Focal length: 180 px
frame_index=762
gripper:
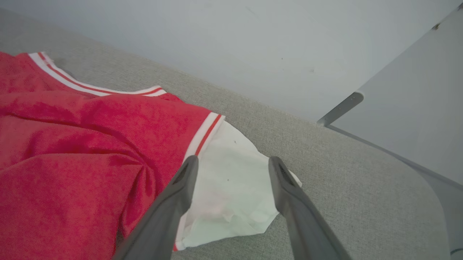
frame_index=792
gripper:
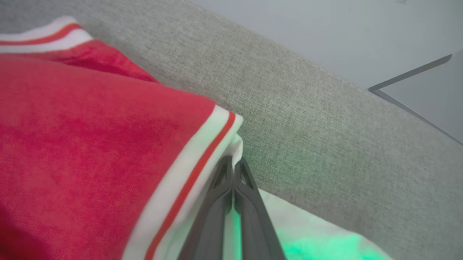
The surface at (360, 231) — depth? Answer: The distance between the lens and the surface at (360, 231) is 0.116 m.
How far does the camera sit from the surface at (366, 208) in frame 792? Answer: The range from the camera to the surface at (366, 208) in frame 792 is 0.119 m.
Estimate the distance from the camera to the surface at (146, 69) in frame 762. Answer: Measured from the camera, the surface at (146, 69) in frame 762 is 0.275 m away.
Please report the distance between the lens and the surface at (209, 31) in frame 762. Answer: The distance from the camera to the surface at (209, 31) in frame 762 comes out to 0.347 m.
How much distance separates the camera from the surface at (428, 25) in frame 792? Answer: The surface at (428, 25) in frame 792 lies at roughly 0.190 m from the camera.
